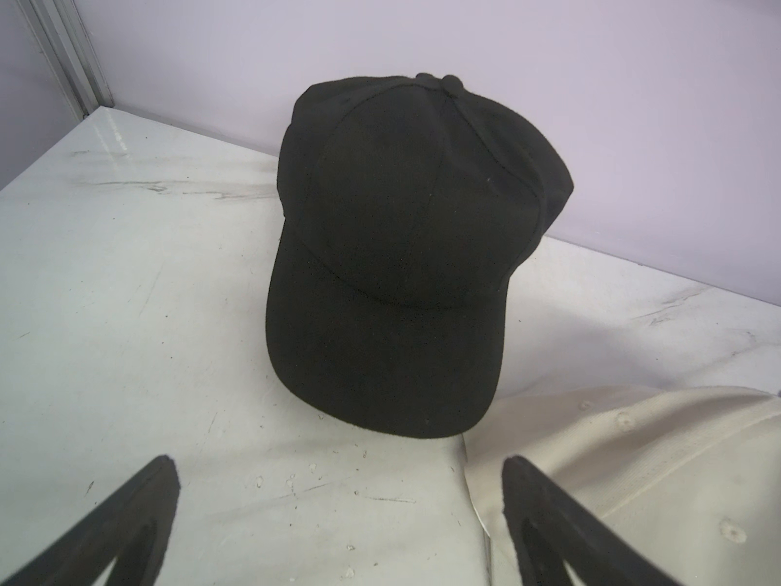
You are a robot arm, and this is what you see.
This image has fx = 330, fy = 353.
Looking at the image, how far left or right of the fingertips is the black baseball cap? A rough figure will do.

38 mm to the right

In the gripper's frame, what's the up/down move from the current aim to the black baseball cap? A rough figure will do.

14 mm up

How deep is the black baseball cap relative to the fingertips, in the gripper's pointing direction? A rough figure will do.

129 mm

